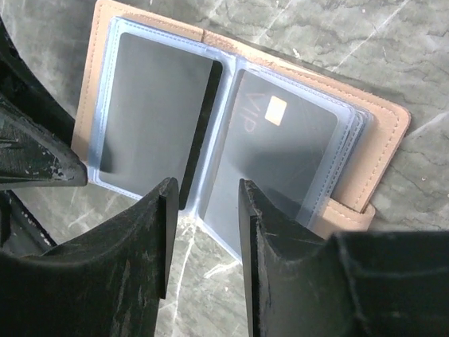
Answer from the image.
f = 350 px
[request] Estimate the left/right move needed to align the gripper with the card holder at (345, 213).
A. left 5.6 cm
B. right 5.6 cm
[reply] B
